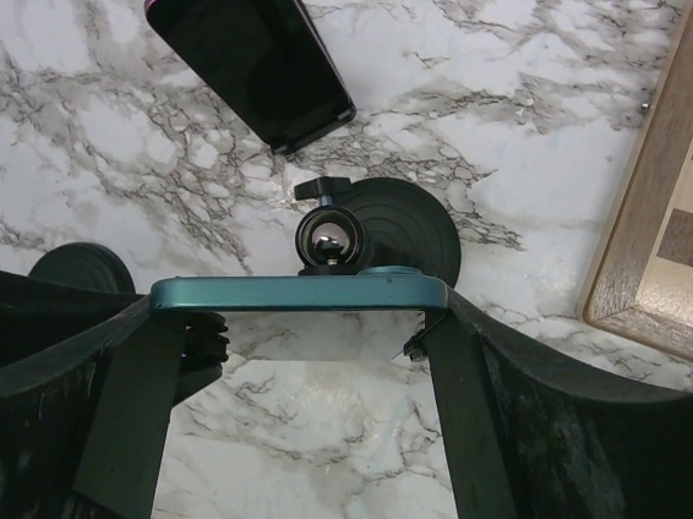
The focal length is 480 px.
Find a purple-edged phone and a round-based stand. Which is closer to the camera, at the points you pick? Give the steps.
Purple-edged phone: pixel (228, 14), depth ≈ 25.7 cm
Round-based stand: pixel (89, 267), depth ≈ 40.9 cm
Compare the depths: 25.7 < 40.9
Answer: purple-edged phone
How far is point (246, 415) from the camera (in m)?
0.375
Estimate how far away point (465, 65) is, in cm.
35.0
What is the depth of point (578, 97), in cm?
32.7
